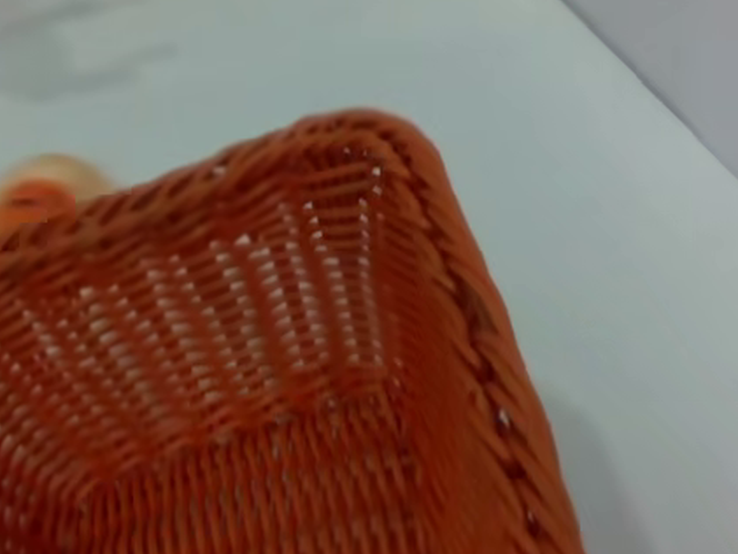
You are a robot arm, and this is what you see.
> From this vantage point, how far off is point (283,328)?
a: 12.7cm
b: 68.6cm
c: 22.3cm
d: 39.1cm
d
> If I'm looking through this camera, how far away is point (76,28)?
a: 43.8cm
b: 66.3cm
b
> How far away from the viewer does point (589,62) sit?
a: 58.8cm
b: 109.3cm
a
